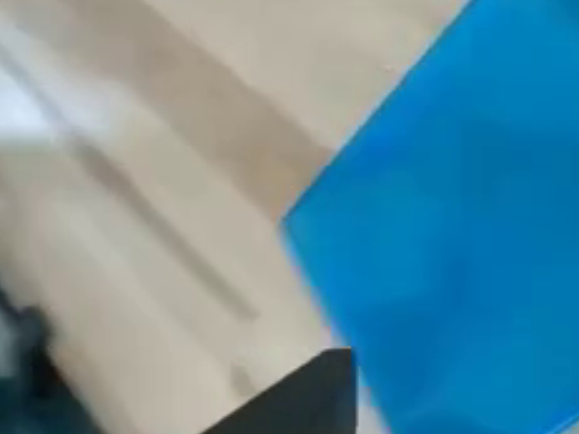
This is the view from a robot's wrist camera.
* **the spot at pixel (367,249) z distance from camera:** 32.2 cm
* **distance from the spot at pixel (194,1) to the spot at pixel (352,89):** 11.8 cm
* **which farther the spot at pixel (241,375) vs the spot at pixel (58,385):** the spot at pixel (58,385)
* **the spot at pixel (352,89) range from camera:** 33.7 cm
